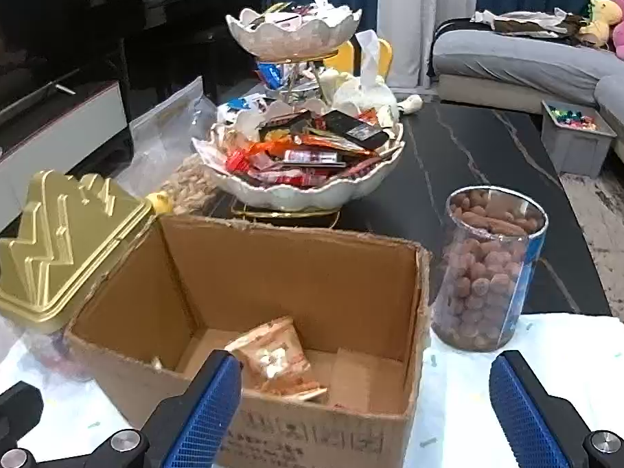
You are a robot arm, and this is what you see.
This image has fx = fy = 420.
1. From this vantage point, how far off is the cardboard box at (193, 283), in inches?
About 14.9 inches.
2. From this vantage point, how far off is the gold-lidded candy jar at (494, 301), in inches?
About 14.9 inches.
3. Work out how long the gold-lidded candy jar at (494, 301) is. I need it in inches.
About 6.6 inches.
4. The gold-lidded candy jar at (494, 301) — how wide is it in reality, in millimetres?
About 85 millimetres.
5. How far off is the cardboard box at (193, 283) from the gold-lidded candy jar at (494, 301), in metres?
About 0.284 metres.
